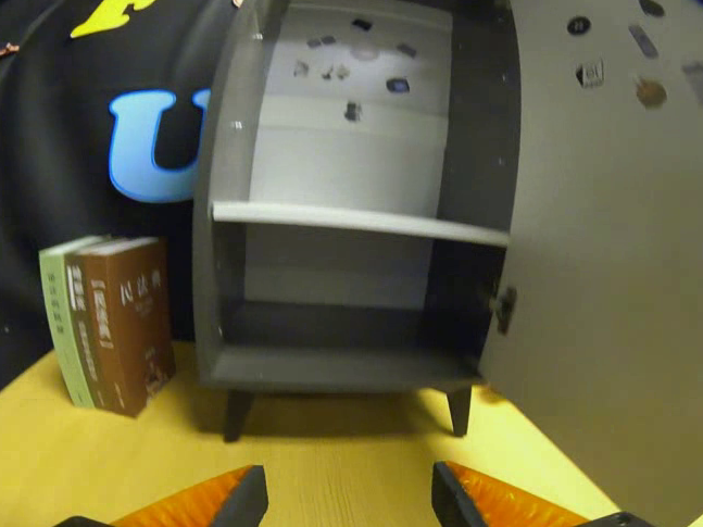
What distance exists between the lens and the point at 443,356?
0.440 m

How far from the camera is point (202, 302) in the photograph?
339mm

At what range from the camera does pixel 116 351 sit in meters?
0.377

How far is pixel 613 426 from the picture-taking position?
0.189m

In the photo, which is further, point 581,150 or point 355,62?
point 355,62

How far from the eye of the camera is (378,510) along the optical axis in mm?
285

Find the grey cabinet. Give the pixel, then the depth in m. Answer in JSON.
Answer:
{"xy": [350, 238], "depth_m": 0.610}

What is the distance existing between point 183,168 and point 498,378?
0.733m

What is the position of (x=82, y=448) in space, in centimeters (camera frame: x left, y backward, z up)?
(36.4, -29.3, -26.2)

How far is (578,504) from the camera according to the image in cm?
26.3

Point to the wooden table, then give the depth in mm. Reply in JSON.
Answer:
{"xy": [328, 466], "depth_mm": 354}

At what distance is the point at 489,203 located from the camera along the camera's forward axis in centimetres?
46.7

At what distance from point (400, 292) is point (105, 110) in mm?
817

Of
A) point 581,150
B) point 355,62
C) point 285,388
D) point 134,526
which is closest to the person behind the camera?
point 134,526

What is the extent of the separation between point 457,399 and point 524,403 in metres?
0.136

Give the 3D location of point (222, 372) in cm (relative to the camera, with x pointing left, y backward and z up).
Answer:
(14.6, -35.1, -13.5)

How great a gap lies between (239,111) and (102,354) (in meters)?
0.412

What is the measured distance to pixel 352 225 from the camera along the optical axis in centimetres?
34.7

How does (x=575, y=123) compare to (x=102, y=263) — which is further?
(x=102, y=263)
